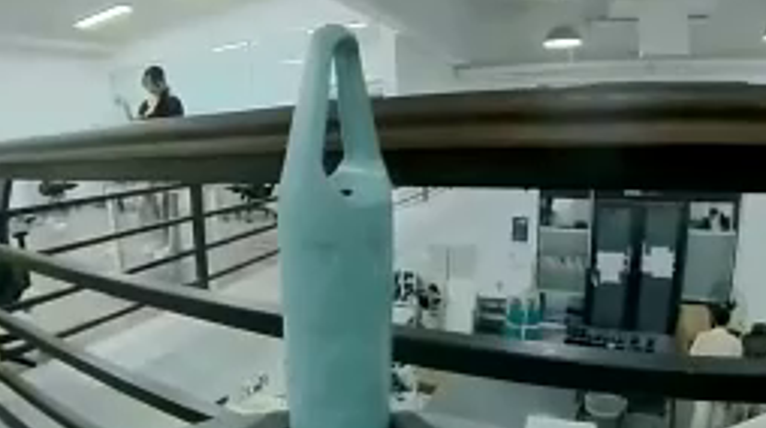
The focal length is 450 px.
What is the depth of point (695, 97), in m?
0.277
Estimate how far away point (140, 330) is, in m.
2.058
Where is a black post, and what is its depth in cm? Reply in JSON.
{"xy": [200, 263], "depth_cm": 236.7}
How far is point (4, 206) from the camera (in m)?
1.616
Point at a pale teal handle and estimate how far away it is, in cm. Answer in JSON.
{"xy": [336, 221], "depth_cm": 8.5}
